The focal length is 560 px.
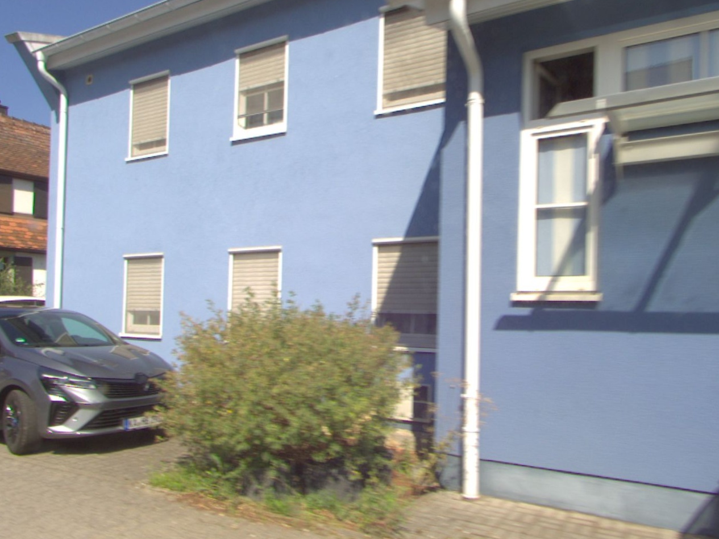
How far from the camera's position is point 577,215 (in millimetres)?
4350

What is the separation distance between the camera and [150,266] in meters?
9.03

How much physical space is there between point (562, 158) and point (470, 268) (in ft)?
3.61

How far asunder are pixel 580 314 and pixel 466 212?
1209 mm

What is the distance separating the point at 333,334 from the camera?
14.5 ft

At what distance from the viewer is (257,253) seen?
25.8 feet

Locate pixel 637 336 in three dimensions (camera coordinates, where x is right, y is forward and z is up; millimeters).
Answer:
(1975, 3872, -459)

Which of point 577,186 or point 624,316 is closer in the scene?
point 624,316

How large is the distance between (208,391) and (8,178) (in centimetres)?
1703

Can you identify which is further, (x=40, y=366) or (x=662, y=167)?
(x=40, y=366)

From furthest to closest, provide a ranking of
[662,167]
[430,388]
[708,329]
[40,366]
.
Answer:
[430,388] > [40,366] > [662,167] > [708,329]

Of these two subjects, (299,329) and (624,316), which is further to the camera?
(299,329)

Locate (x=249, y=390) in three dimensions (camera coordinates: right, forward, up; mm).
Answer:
(-834, 4235, -891)

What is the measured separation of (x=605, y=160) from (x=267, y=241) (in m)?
4.69

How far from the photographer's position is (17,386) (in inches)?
218

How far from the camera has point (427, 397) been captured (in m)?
6.29

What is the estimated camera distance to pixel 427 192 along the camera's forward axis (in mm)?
6482

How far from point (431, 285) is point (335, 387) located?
272 cm

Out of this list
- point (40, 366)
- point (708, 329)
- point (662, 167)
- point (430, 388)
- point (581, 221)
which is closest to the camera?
point (708, 329)

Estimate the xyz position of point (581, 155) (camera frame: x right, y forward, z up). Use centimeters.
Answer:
(174, 437, 86)

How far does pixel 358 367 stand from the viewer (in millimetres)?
4438

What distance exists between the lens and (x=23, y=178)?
18.1m

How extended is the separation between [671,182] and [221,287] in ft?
19.8
